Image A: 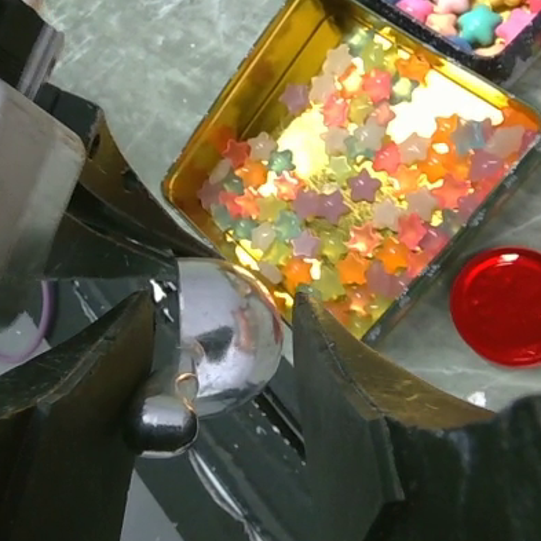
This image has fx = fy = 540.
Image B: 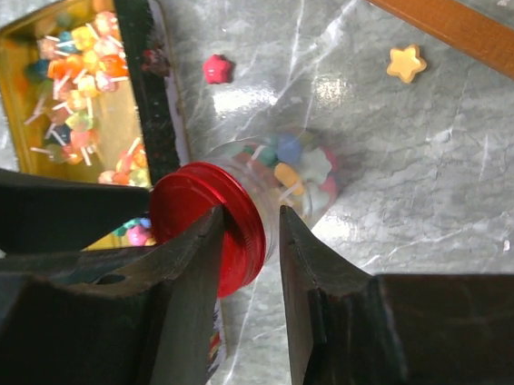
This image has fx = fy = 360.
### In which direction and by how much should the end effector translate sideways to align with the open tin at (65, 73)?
Looks like 7.7 inches left.

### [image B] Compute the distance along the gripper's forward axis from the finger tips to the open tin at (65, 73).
Roughly 8.7 inches ahead of the tips.

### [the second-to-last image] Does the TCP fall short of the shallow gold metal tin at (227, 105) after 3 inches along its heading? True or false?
true

